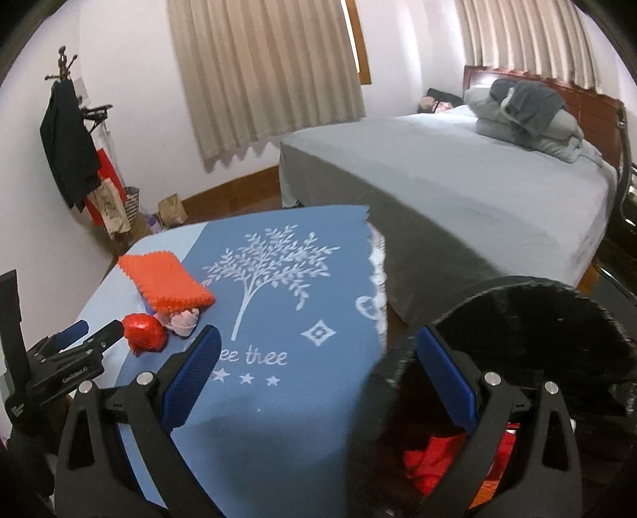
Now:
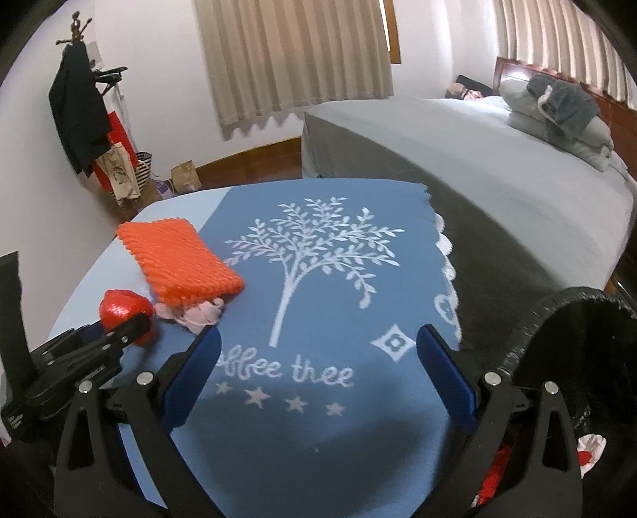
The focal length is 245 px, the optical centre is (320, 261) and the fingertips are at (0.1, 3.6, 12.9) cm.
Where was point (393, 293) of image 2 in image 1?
[324, 298]
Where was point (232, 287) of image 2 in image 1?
[205, 300]
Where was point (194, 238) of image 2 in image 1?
[178, 266]
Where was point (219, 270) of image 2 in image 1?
[196, 289]
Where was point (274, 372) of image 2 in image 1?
[233, 358]
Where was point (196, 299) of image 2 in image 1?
[179, 308]
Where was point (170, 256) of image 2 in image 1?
[159, 279]
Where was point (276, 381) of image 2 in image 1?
[234, 364]
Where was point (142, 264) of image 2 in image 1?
[139, 286]
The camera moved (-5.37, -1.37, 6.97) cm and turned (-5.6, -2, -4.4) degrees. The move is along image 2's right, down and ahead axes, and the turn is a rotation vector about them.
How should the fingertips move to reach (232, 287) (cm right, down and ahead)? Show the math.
Same point in image 1: (205, 300)
Lens distortion: too large to triangulate
Estimated depth ≈ 21.4 cm
Right of the camera ≈ -8.1 cm
Down from the camera ≈ 2.4 cm
Offset = (right, down, depth) − fingertips = (-8.1, 2.4, 21.4) − (0.1, 3.6, 12.9) = (-8.2, -1.2, 8.5) cm
Would closing now pinch that exact spot? no
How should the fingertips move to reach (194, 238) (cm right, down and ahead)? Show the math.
Same point in image 1: (178, 266)
Lens distortion: too large to triangulate
Estimated depth ≈ 24.9 cm
Right of the camera ≈ -14.1 cm
Down from the camera ≈ -2.6 cm
Offset = (right, down, depth) − fingertips = (-14.1, -2.6, 24.9) − (0.1, 3.6, 12.9) = (-14.2, -6.2, 12.0) cm
Would closing now pinch that exact spot? no
